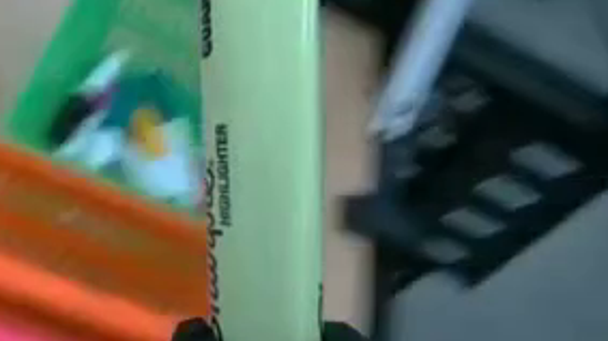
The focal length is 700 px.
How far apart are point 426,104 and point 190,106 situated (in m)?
0.254

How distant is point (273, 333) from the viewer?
0.296 ft

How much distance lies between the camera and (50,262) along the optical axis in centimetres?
25.8

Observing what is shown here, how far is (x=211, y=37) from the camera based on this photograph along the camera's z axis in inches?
3.61

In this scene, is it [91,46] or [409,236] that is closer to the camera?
[91,46]

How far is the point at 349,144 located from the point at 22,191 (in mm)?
235

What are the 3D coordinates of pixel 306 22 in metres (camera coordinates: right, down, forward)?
(0.000, -0.019, 0.092)

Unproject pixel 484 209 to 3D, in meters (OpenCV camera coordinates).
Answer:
(0.150, 0.035, 0.624)

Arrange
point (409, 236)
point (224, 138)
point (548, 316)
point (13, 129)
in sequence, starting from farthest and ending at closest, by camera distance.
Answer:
point (548, 316)
point (409, 236)
point (13, 129)
point (224, 138)

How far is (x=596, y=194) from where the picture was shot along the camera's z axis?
0.606m

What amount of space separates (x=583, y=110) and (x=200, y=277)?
0.410 meters

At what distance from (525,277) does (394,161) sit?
1.521 meters

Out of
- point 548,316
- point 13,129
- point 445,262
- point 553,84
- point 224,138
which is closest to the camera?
point 224,138

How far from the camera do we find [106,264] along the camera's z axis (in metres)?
0.262

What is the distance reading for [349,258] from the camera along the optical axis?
36.9 centimetres

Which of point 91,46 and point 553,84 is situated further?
point 553,84

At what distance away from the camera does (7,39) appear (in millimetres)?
348

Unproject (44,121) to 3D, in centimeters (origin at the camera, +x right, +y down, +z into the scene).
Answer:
(-11.1, -2.1, 28.7)

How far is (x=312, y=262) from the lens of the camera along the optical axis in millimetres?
93

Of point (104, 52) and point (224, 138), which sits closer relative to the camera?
point (224, 138)

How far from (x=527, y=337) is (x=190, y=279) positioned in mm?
1580

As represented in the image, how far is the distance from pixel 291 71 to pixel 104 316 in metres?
0.191

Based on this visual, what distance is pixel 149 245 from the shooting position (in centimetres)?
25.8
